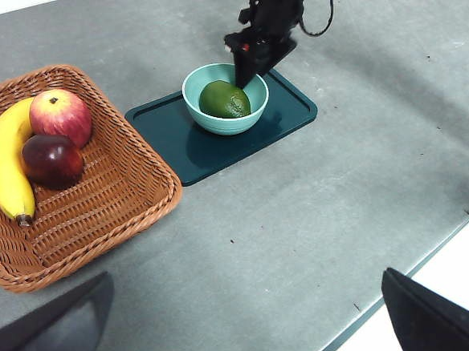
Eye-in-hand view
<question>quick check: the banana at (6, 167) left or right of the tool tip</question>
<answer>Left.</answer>
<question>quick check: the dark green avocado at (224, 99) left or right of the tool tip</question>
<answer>Left.</answer>
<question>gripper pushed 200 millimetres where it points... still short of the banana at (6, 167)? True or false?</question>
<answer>True.</answer>
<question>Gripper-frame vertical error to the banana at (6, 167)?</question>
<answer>Down 0.047 metres.</answer>
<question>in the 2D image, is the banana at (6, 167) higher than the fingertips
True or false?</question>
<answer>True.</answer>
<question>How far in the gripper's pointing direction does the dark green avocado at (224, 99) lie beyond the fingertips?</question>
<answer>Around 0.410 metres.</answer>
